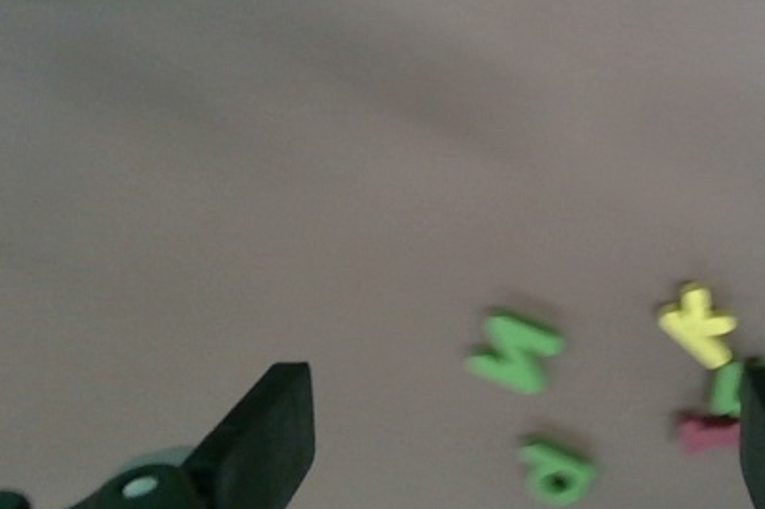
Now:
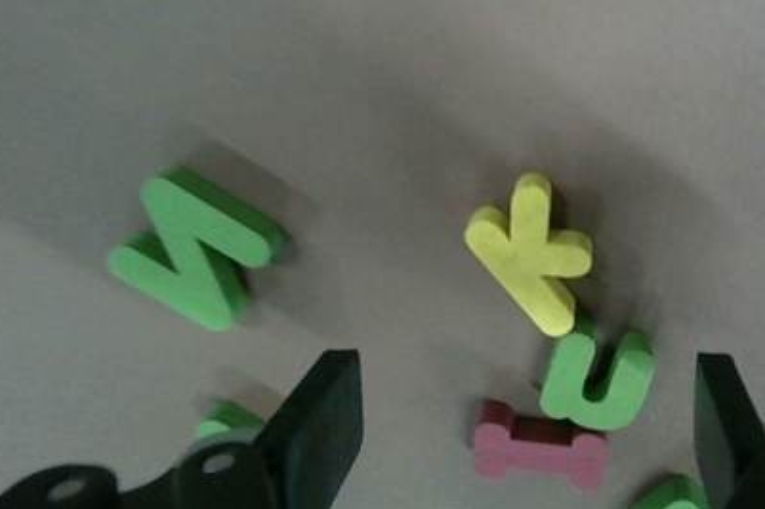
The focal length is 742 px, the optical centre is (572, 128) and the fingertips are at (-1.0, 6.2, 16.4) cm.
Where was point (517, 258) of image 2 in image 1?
[688, 329]
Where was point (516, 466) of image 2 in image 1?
[704, 445]
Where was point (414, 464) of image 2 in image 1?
[645, 454]
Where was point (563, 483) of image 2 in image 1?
[730, 453]
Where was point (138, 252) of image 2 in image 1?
[484, 357]
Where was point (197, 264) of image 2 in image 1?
[518, 359]
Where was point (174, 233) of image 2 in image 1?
[505, 344]
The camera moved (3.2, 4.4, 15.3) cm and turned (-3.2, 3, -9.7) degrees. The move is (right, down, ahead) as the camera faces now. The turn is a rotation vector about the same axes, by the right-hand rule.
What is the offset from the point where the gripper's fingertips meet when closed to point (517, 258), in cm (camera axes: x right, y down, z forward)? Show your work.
Same point in image 1: (688, 329)
Lens distortion: small
With the camera's turn undone = (688, 329) rotated by (3.2, -3, 9.7) degrees = (616, 297)
Shift in x = 616 - 517 = 99 px
Pixels from centre = 616 - 572 = 44 px
Depth = (focal length * move right - pixels from centre * move ahead) / shift = (742 * 3.2 - 44 * 15.3) / 99 = (2374.4 - 673.2) / 99 = 1701.2 / 99 = 17.2 cm
Right of the camera = (x - centre x) * depth / focal length = (517 - 572) * 17.2 / 742 = -1.3 cm
Down from the camera = (y - centre y) * depth / focal length = (258 - 128) * 17.2 / 742 = 3.0 cm
Offset = (right, down, depth) - fingertips = (-1.3, 3.0, 17.2) - (-1.0, 6.2, 16.4) = (-0.3, -3.2, 0.8) cm
Between the fingers? no
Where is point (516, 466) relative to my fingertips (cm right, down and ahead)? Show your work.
Same point in image 1: (704, 445)
Lens distortion: small
With the camera's turn undone = (704, 445) rotated by (3.2, -3, 9.7) degrees = (612, 409)
Shift in x = 612 - 516 = 96 px
Pixels from centre = 612 - 572 = 40 px
Depth = (focal length * move right - pixels from centre * move ahead) / shift = (742 * 3.2 - 40 * 15.3) / 96 = (2374.4 - 612) / 96 = 1762.4 / 96 = 18.4 cm
Right of the camera = (x - centre x) * depth / focal length = (516 - 572) * 18.4 / 742 = -1.4 cm
Down from the camera = (y - centre y) * depth / focal length = (466 - 128) * 18.4 / 742 = 8.4 cm
Offset = (right, down, depth) - fingertips = (-1.4, 8.4, 18.4) - (-1.0, 6.2, 16.4) = (-0.4, 2.2, 2.0) cm
Between the fingers? no
